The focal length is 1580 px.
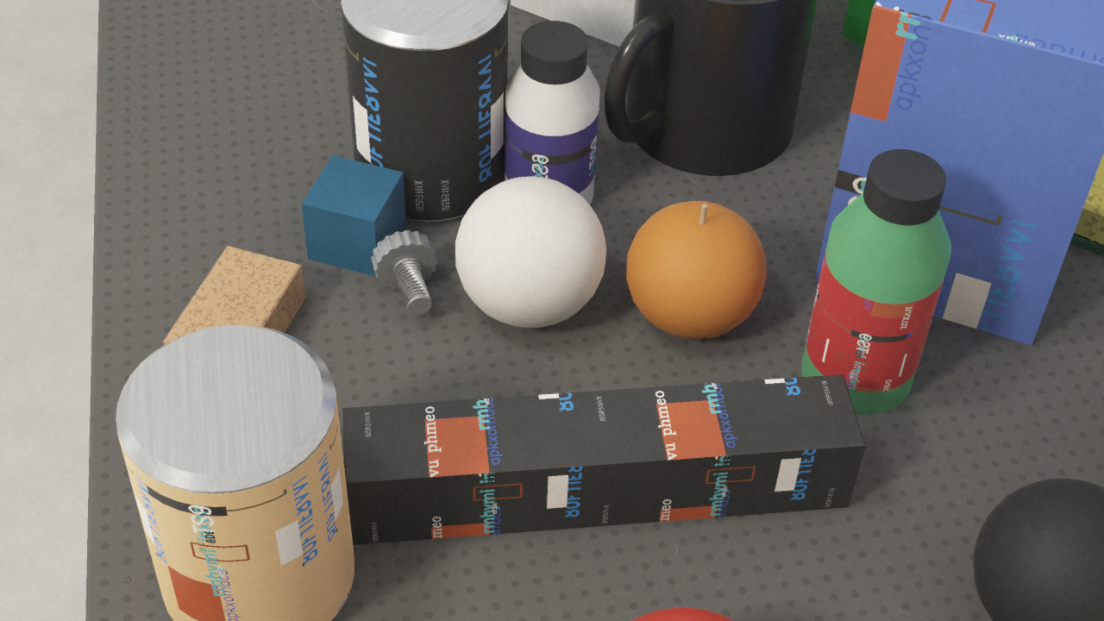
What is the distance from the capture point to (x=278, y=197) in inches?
30.07

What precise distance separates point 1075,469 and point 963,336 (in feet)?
0.269

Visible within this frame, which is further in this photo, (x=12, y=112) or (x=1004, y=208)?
(x=12, y=112)

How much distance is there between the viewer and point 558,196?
0.675m

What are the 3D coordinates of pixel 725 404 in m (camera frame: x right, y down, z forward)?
(0.069, 0.037, 0.627)

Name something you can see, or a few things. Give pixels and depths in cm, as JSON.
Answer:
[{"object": "bottle", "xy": [881, 282], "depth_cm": 62.3}]

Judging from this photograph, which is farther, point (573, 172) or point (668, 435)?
point (573, 172)

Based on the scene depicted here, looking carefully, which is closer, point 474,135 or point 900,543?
point 900,543

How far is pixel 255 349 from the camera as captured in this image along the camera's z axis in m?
0.550

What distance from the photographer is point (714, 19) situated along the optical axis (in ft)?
2.348

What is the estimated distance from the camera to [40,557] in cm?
153.9

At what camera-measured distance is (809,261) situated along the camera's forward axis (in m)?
0.744

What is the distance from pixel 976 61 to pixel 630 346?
193 millimetres

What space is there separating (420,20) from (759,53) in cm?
16.1

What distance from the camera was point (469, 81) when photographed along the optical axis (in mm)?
696

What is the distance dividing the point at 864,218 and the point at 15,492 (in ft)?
3.924

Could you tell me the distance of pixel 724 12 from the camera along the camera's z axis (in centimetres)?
71.2

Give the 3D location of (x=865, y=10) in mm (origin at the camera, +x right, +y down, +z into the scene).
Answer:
(168, -160, 844)
